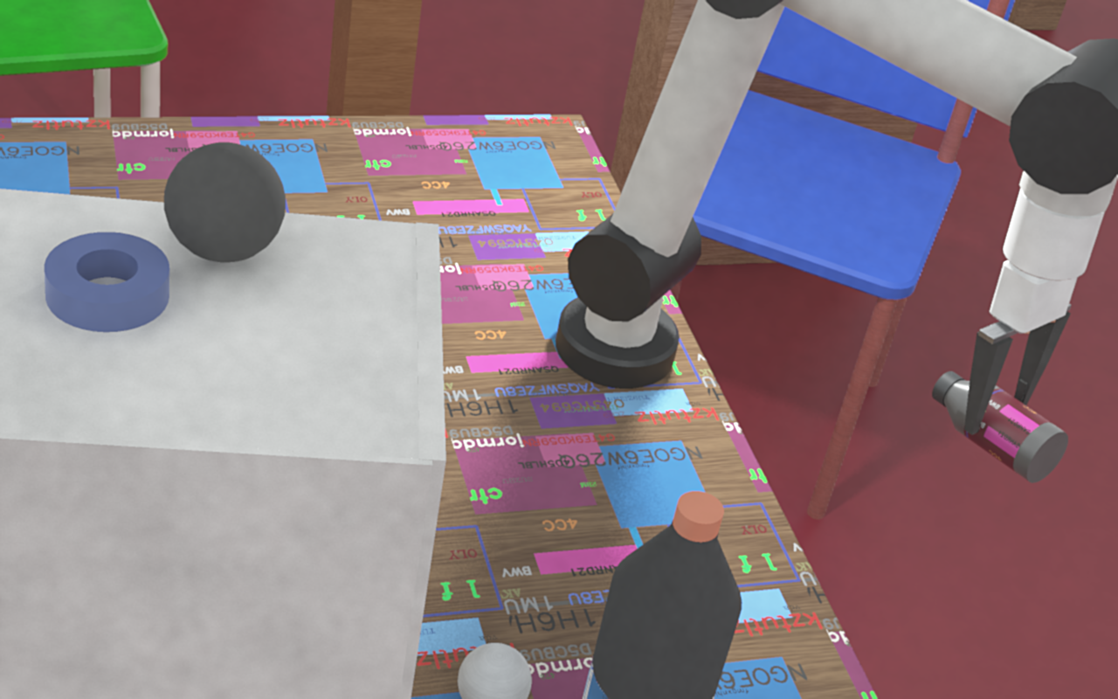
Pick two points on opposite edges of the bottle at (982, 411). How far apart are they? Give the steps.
Real size ≈ 12.6 cm
Endpoints: (938, 381), (1057, 464)
Size in the image = √((1057 − 938)² + (464 − 381)²) = 145 px
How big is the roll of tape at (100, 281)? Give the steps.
Real size ≈ 6.3 cm
Endpoints: (44, 281), (169, 281)
Size in the image = 169 − 44 = 125 px
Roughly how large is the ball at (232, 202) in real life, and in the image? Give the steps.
Real size ≈ 6.5 cm
Endpoints: (164, 202), (285, 202)
Size in the image = 285 − 164 = 121 px
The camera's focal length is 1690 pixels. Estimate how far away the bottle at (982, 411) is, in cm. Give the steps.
Distance from the camera = focal length × real size / size in the image = 1690 × 12.6 / 145 = 146.9 cm
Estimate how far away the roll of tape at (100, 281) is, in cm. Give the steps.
Distance from the camera = focal length × real size / size in the image = 1690 × 6.3 / 125 = 85.2 cm
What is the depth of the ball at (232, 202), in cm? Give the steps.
Distance from the camera = focal length × real size / size in the image = 1690 × 6.5 / 121 = 90.8 cm
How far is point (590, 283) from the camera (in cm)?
160.3
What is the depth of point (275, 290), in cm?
93.8
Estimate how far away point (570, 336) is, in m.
1.648
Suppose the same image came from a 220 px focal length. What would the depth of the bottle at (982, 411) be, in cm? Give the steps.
Distance from the camera = focal length × real size / size in the image = 220 × 12.6 / 145 = 19.1 cm
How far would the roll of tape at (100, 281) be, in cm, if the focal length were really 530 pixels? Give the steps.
Distance from the camera = focal length × real size / size in the image = 530 × 6.3 / 125 = 26.7 cm
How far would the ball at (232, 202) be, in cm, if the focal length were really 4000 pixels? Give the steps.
Distance from the camera = focal length × real size / size in the image = 4000 × 6.5 / 121 = 214.9 cm
